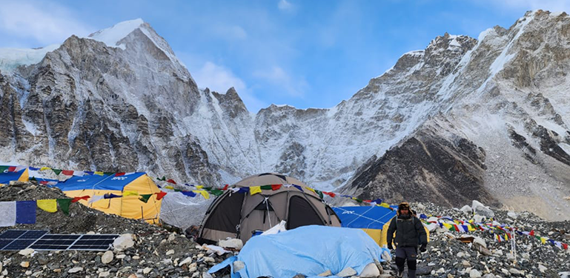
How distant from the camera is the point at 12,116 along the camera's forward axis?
51410mm

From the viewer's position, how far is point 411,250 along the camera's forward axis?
20.4 feet

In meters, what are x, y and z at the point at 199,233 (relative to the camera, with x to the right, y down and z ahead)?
(-2.89, 3.18, 11.88)

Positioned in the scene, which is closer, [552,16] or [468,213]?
[468,213]

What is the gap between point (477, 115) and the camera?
2289 inches

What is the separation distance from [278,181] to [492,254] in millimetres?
7109

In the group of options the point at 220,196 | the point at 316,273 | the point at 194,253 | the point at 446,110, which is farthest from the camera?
the point at 446,110

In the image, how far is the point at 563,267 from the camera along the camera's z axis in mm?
9466

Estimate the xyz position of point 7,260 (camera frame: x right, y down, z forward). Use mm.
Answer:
(-5560, 2446, 7193)

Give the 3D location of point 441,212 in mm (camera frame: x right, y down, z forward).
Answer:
(8978, 4217, 19800)

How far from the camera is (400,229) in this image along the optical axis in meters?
6.46

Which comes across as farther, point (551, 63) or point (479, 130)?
point (551, 63)

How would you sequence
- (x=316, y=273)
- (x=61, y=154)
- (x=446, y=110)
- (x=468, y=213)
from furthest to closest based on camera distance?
(x=446, y=110)
(x=61, y=154)
(x=468, y=213)
(x=316, y=273)

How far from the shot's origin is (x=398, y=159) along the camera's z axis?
4859 centimetres

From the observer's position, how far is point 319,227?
7.53 meters

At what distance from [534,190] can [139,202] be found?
145ft

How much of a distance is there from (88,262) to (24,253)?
4.46 ft

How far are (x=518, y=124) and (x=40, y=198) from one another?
207ft

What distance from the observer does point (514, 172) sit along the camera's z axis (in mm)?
44597

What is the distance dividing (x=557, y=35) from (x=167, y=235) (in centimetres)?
8680

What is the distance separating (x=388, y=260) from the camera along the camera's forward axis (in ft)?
25.0

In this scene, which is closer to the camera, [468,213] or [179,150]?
[468,213]

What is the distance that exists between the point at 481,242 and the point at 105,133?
205 ft
